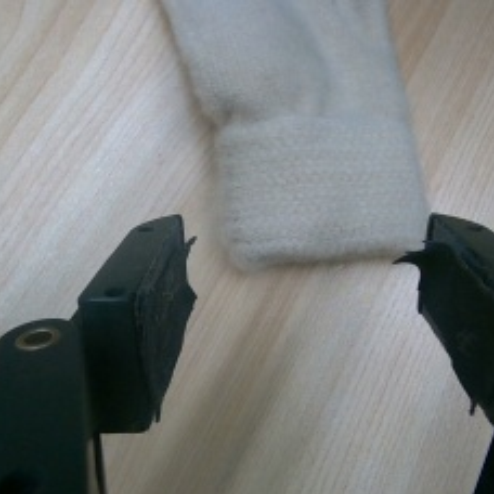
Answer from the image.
Operator: With the gripper fingers opening to 8 centimeters, is the ribbed cuff narrow enough to fit between them?
Robot: Yes
Operator: To land on the ribbed cuff, should the white knit move up or down on screen?
Robot: Down
